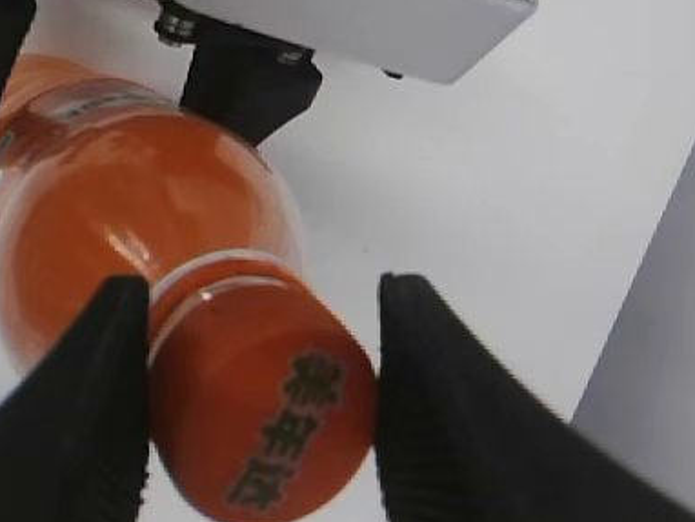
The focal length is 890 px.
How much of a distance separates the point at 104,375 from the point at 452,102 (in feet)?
1.040

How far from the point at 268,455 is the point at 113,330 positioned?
0.077 ft

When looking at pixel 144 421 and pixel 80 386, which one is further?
pixel 144 421

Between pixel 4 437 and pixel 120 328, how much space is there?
2.2cm

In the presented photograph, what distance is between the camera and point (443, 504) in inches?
3.60

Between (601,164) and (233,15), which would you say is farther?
(601,164)

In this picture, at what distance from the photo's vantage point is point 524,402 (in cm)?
9.1

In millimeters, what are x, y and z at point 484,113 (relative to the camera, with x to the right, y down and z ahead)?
(61, -66, 400)

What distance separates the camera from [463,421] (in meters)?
0.087

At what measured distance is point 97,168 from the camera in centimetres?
14.5

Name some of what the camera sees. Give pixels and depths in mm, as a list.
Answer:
- orange cap (271, 422): 106 mm

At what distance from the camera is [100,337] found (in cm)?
9.9

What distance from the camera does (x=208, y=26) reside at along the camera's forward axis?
19.0cm

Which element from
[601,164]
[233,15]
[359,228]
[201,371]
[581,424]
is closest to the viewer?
[201,371]

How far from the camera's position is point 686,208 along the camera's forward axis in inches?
21.01

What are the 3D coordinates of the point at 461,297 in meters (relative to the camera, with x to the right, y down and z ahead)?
(0.052, 0.016, 0.418)

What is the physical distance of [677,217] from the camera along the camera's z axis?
0.538 m

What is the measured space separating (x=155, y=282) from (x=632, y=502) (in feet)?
0.253
